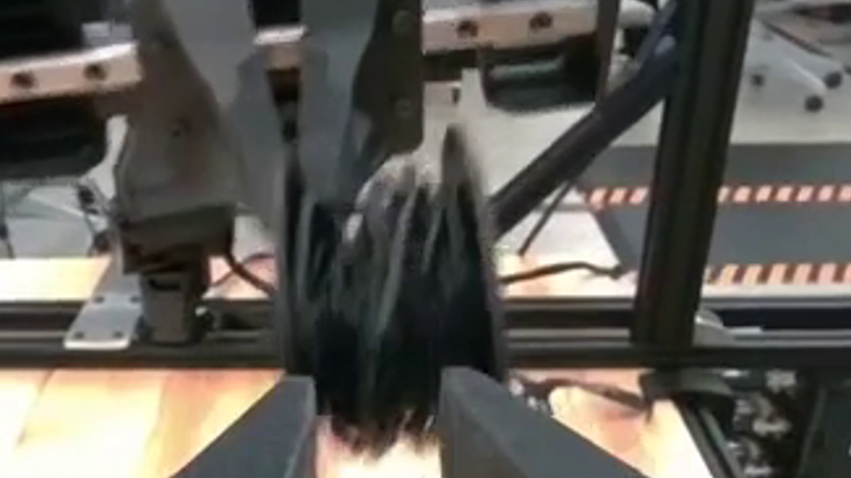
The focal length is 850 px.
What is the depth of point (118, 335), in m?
0.68
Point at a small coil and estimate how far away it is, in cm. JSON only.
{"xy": [390, 301], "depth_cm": 14.6}
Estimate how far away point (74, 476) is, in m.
0.57
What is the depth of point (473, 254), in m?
0.15
